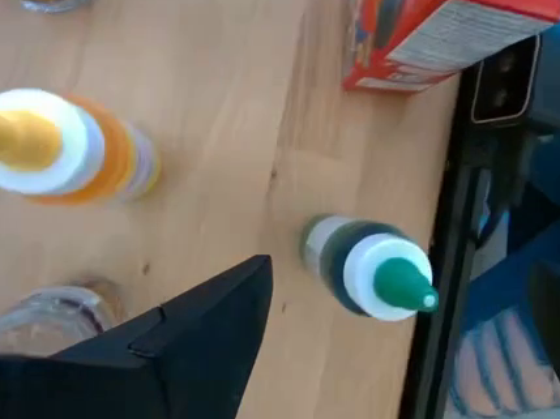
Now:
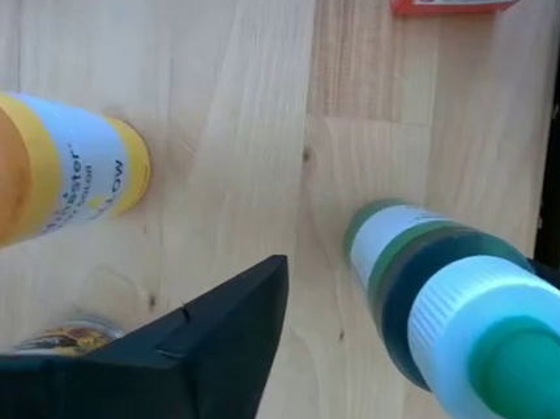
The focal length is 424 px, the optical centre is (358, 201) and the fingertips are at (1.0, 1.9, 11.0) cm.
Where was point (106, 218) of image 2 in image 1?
[120, 204]
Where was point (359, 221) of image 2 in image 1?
[310, 226]
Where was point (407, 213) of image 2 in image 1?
[342, 219]
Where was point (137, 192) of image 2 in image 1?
[149, 187]
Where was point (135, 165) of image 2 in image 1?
[151, 167]
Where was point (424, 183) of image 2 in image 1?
[354, 201]
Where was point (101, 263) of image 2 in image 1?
[111, 236]
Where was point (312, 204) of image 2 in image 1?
[274, 207]
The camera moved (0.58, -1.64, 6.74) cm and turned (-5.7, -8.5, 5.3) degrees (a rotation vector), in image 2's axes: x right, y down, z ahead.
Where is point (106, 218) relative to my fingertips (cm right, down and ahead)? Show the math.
In image 1: (120, 204)
Lens distortion: small
With the camera's turn undone = (120, 204) rotated by (5.7, 8.5, -5.3) degrees = (196, 181)
Disparity in x = 196 - 106 = 90 px
Pixels from centre = 196 - 358 = -162 px
Depth = (focal length × move right - pixels from centre × move ahead) / disparity = (424 × 0.58 - (-162) × 6.74) / 90 = (245.92 - (-1091.88)) / 90 = 1337.8 / 90 = 14.9 cm
Right of the camera = (x - centre x) × depth / focal length = (106 - 358) × 14.9 / 424 = -8.9 cm
Down from the camera = (y - centre y) × depth / focal length = (218 - 201) × 14.9 / 424 = 0.6 cm
From the fingertips = (right, down, depth) - fingertips = (-8.9, 0.6, 14.9) - (1.0, 1.9, 11.0) = (-9.9, -1.3, 3.9) cm
Is that point where the fingertips would close? no
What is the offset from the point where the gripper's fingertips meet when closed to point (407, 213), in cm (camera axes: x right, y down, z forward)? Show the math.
In image 1: (342, 219)
Lens distortion: small
With the camera's turn undone = (342, 219) rotated by (5.7, 8.5, -5.3) degrees = (405, 175)
Disparity in y = 175 - 213 = -38 px
Pixels from centre = 175 - 201 = -26 px
Depth = (focal length × move down - pixels from centre × move ahead) / disparity = (424 × (-1.64) - (-26) × 6.74) / (-38) = (-695.36 - (-175.24)) / (-38) = -520.12 / (-38) = 13.7 cm
Right of the camera = (x - centre x) × depth / focal length = (407 - 358) × 13.7 / 424 = 1.6 cm
Down from the camera = (y - centre y) × depth / focal length = (213 - 201) × 13.7 / 424 = 0.4 cm
From the fingertips = (right, down, depth) - fingertips = (1.6, 0.4, 13.7) - (1.0, 1.9, 11.0) = (0.6, -1.5, 2.7) cm
Is that point where the fingertips would close? no
